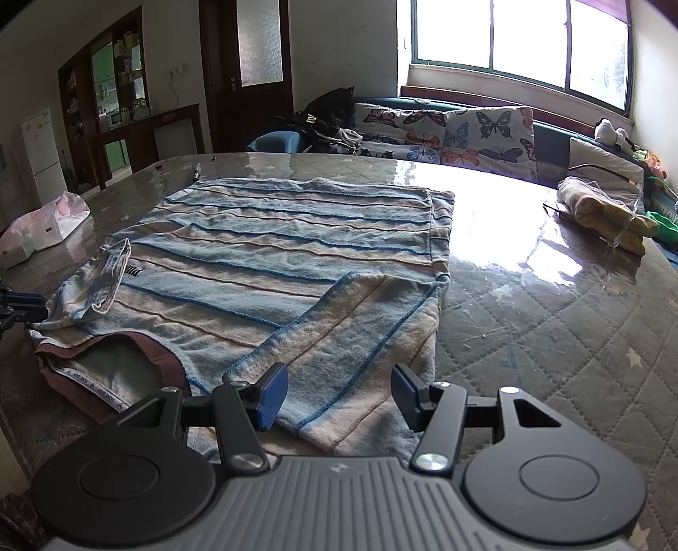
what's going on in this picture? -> a black gripper is in front of a partly folded striped garment lying on a covered table, with a sofa and windows in the background.
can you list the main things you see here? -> striped garment, table, black gripper, sofa, butterfly cushions, window, door, white fridge
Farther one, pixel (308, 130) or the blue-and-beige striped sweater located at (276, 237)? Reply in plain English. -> That would be pixel (308, 130).
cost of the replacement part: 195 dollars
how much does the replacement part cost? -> 195 dollars
